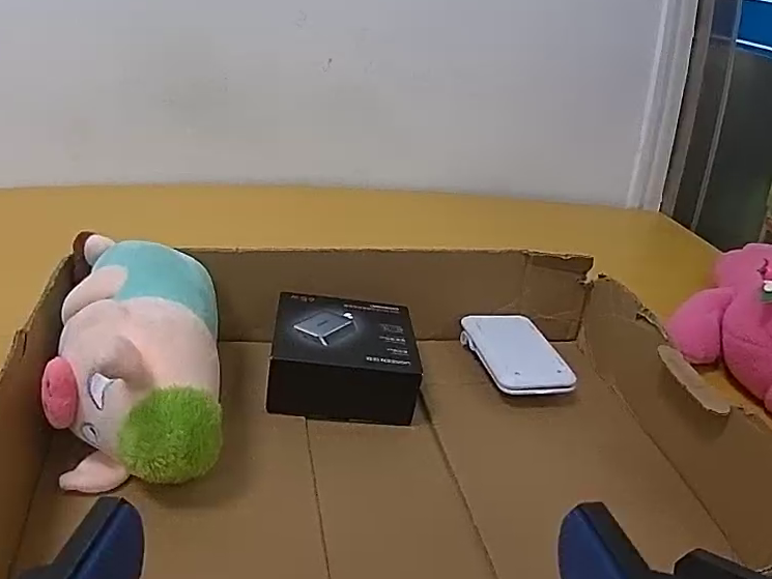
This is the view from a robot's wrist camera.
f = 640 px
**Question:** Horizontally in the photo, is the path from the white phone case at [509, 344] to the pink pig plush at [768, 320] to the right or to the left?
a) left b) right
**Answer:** b) right

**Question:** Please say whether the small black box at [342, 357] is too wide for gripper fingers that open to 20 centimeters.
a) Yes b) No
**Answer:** b) No

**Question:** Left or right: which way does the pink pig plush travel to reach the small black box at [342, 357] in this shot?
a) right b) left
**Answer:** b) left

